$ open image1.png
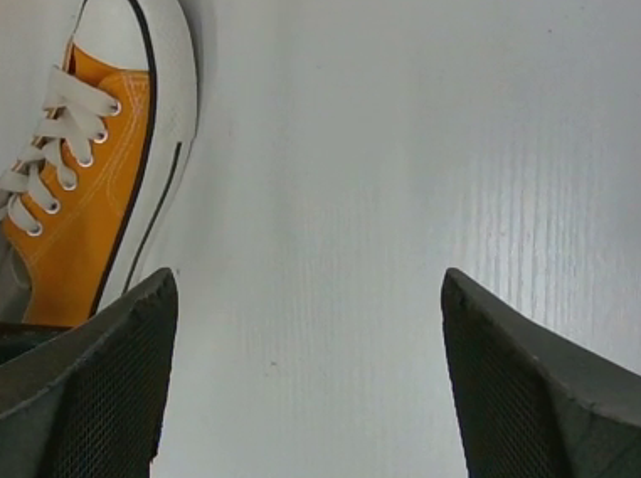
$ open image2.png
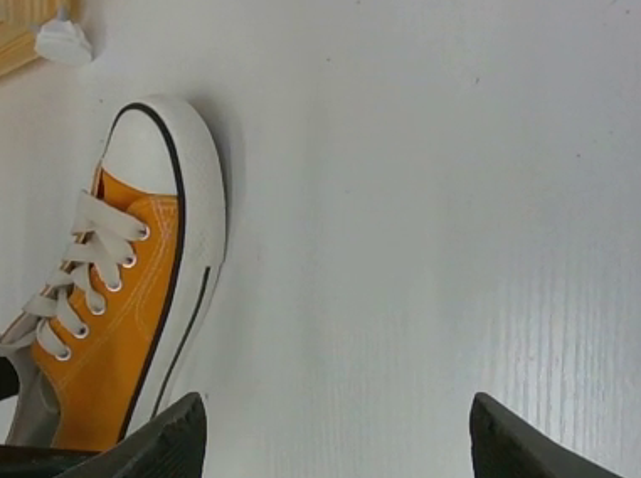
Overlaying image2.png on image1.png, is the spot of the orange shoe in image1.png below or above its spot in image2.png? Above
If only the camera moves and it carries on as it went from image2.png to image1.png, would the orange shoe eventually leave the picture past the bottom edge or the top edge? The top edge
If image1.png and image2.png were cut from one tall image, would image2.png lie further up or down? Up
